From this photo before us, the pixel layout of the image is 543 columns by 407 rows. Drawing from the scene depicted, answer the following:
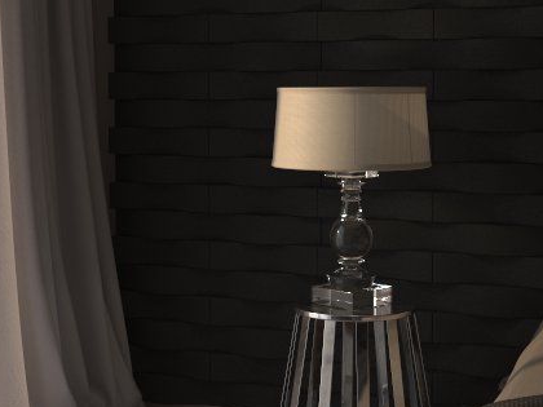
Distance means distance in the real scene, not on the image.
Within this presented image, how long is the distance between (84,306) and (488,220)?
1386mm

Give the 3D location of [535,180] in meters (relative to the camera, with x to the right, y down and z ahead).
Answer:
(0.84, -0.07, 3.62)

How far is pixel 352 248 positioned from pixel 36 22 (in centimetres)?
128

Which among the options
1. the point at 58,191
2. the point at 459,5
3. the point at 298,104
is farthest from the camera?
the point at 58,191

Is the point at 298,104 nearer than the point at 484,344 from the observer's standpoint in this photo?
Yes

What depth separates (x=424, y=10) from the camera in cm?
366

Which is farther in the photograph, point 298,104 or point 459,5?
point 459,5

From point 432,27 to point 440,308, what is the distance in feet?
3.03

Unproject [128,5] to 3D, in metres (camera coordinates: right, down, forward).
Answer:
(-0.51, -0.71, 4.07)

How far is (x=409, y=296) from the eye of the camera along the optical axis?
380 centimetres

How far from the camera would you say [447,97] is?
367 cm

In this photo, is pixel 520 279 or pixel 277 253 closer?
pixel 520 279

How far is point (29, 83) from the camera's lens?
11.8 ft

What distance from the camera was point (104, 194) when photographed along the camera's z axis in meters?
4.07

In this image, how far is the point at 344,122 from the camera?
10.1 ft

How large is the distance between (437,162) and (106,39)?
1326mm

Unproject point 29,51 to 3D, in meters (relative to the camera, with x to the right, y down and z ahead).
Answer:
(-0.77, -0.49, 3.60)

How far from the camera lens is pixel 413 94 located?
10.3 ft

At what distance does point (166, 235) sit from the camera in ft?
13.4

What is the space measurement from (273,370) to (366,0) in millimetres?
1321

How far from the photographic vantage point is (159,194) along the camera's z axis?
4.11 meters

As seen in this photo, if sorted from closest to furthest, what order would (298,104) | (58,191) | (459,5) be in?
(298,104) < (459,5) < (58,191)

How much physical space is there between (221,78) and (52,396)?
1.21m
